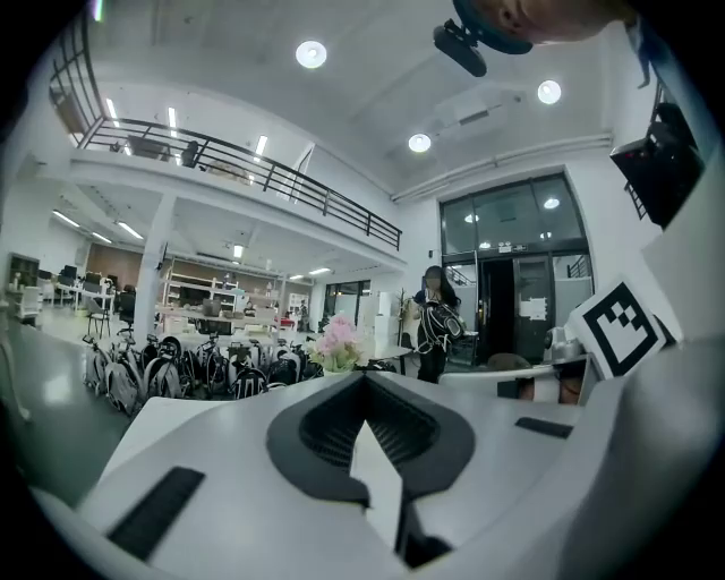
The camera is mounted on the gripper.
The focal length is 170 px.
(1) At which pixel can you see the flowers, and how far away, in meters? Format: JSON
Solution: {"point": [337, 337], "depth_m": 0.35}
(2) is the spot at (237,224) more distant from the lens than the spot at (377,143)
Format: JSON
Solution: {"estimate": false}
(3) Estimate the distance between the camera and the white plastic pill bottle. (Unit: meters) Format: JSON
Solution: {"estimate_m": null}
